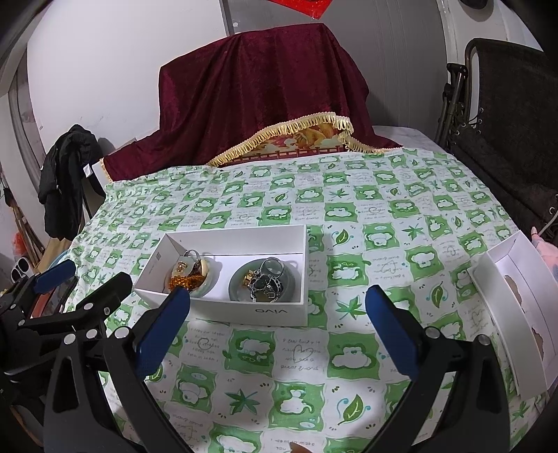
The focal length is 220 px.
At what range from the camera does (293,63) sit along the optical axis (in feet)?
1.071

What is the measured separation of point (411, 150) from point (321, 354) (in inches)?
17.37

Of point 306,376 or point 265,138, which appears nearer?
point 306,376

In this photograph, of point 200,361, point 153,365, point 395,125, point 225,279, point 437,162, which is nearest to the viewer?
point 153,365

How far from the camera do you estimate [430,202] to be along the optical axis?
270mm

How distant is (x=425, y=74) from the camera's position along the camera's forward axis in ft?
1.557

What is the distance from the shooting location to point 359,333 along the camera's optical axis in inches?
6.51

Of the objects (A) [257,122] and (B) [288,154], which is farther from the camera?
(B) [288,154]

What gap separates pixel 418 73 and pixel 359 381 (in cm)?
87.2

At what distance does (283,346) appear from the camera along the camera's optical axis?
171mm

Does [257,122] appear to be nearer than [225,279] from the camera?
No

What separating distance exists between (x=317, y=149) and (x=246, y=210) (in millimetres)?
244

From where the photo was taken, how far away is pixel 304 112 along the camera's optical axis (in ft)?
1.279

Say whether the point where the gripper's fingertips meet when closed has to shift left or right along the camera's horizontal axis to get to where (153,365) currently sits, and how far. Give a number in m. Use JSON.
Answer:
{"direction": "left", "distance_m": 0.049}

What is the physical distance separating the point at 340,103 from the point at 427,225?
0.869 ft

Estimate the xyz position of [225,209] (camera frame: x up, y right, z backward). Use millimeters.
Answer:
(30, -87, -349)

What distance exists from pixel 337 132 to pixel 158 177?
452 millimetres

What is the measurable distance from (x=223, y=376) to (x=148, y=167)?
0.518 meters

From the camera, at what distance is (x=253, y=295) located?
0.211 m

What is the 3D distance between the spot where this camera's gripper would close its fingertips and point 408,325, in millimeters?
81

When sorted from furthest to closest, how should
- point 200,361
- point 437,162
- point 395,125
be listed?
point 395,125, point 437,162, point 200,361

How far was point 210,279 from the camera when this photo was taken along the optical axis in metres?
0.241

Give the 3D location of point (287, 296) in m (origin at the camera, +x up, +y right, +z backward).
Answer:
(-0.068, 0.010, -0.205)

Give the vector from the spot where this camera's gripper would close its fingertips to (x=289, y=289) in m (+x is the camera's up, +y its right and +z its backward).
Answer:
(-0.025, 0.011, -0.080)

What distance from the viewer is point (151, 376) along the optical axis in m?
0.152

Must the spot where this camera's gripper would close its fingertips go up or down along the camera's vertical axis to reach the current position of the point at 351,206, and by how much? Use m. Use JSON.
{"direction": "up", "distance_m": 0.067}

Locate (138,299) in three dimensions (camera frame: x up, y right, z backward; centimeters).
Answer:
(-9.6, -18.5, -23.0)
